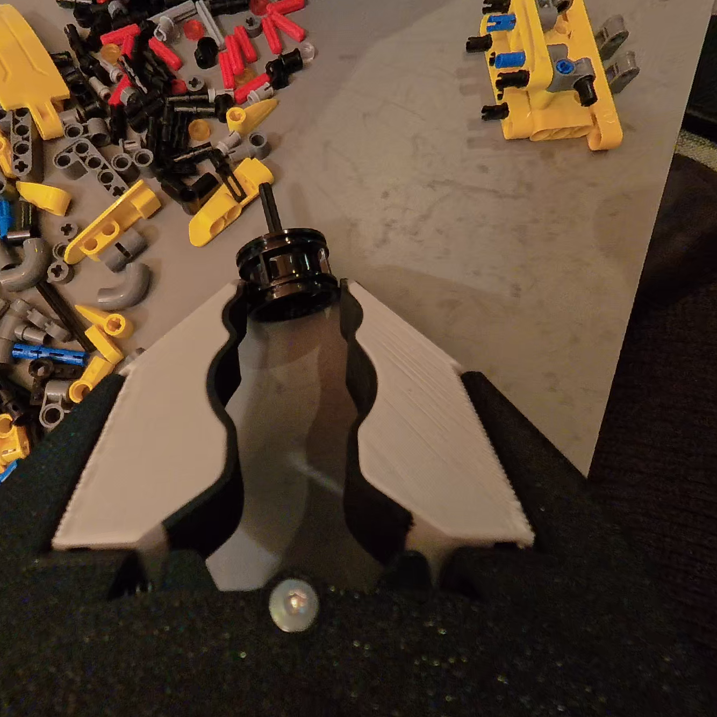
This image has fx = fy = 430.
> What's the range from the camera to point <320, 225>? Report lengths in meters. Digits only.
0.158
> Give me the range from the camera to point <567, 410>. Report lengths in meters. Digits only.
0.160
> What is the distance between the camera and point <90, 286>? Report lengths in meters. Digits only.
0.141
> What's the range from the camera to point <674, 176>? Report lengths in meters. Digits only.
0.302
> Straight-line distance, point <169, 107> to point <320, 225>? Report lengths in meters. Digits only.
0.074
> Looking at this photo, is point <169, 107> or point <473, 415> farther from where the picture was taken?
point <169, 107>
